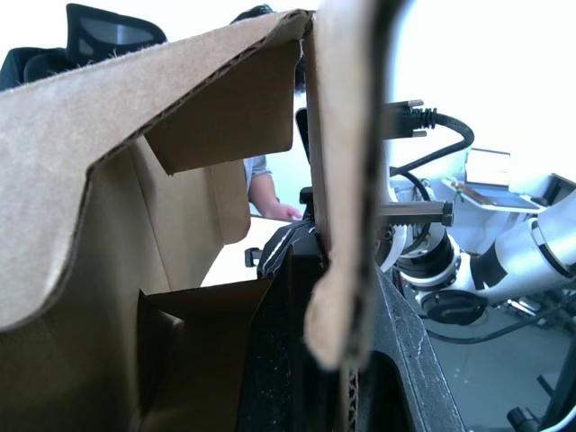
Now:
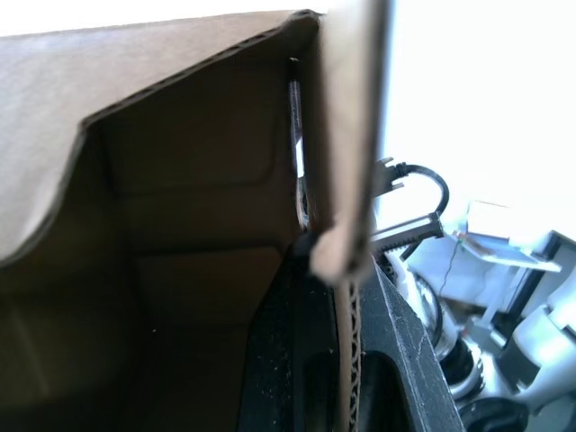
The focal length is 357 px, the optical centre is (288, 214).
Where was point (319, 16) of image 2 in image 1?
on the gripper
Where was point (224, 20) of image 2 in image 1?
on the gripper
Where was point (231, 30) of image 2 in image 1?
on the gripper
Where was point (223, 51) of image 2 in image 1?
on the gripper
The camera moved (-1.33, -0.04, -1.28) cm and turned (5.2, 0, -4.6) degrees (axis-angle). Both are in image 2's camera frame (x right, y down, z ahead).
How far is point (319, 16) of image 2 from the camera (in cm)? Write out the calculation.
Match in image 1: it moves with the camera, so can't triangulate
Depth by eye: about 6.5 cm
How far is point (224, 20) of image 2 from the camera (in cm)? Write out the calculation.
Match in image 1: it moves with the camera, so can't triangulate
Depth by eye: about 5.5 cm
